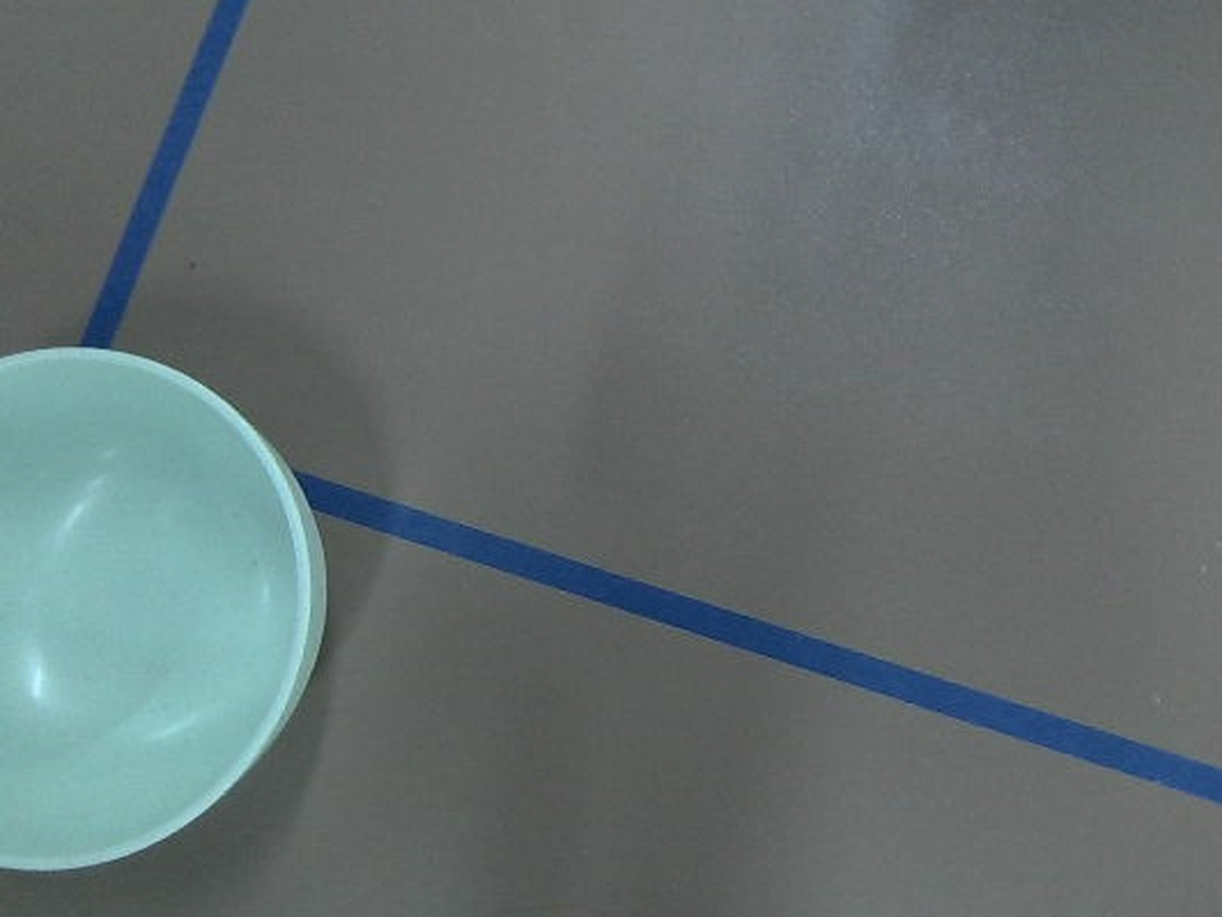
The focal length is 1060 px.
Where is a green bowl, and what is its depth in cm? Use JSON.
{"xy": [161, 545], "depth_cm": 32.5}
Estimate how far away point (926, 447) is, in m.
0.333
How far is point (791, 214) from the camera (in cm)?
34.1
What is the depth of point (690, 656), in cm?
32.8
